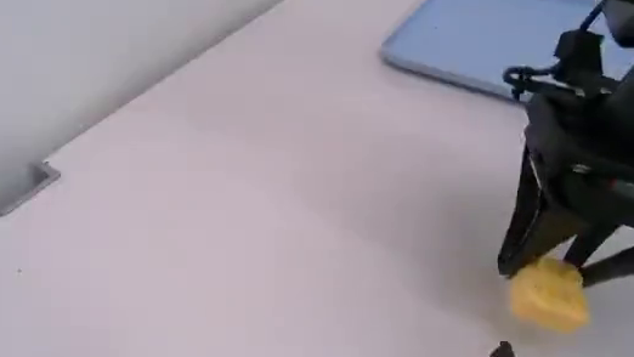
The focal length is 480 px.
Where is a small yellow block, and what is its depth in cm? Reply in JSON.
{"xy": [545, 289], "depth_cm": 26.7}
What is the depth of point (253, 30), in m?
0.593
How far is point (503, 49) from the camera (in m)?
0.534
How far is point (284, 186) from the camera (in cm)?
39.6
